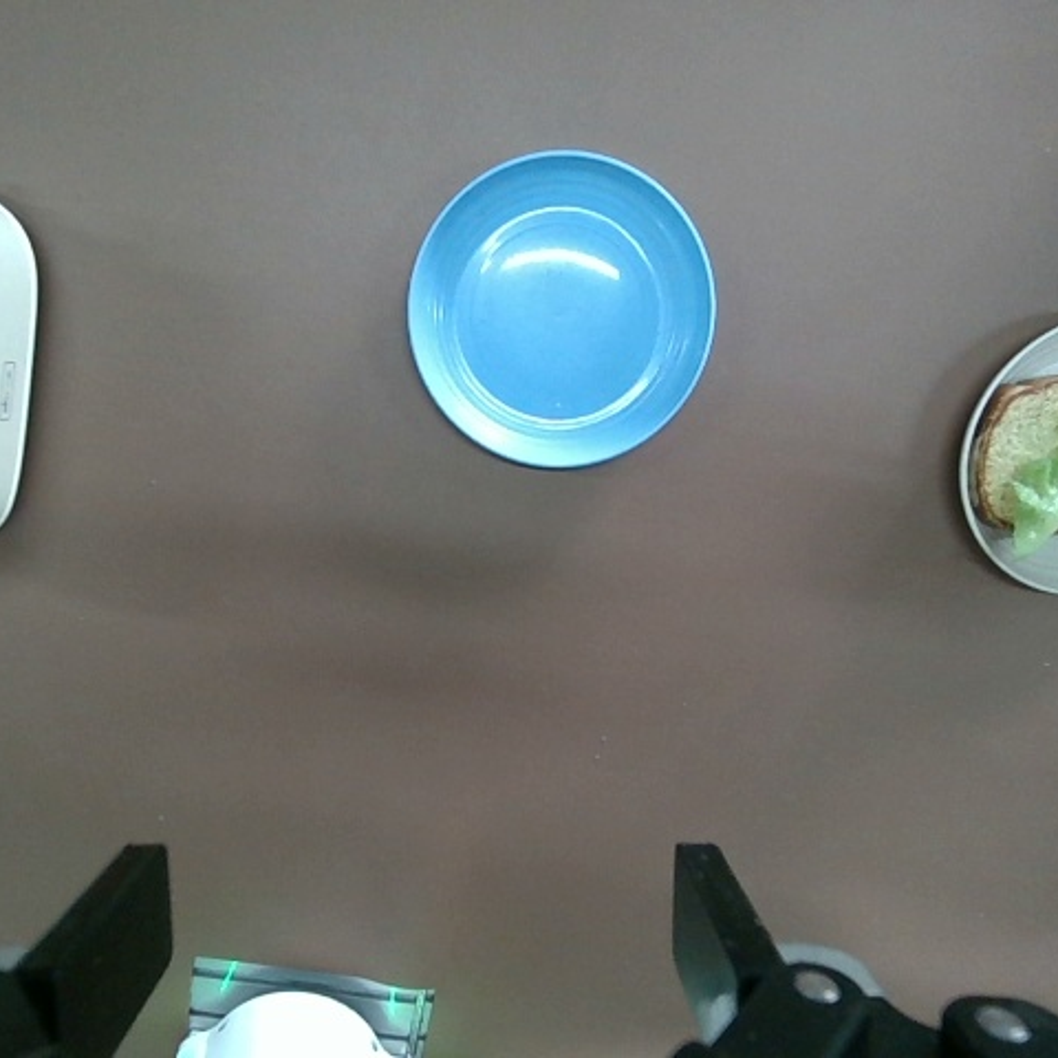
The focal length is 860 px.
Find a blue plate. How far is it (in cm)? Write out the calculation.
Position in the image: (563, 298)
Edges: (562, 153), (562, 466)
Apparent size = 466 - 153 = 313 px
True size ≈ 19.9 cm
Depth = focal length · true size / apparent size = 860 · 19.9 / 313 = 54.7 cm
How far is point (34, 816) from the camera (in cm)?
65.2
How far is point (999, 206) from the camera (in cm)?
56.9
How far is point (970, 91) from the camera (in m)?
0.55
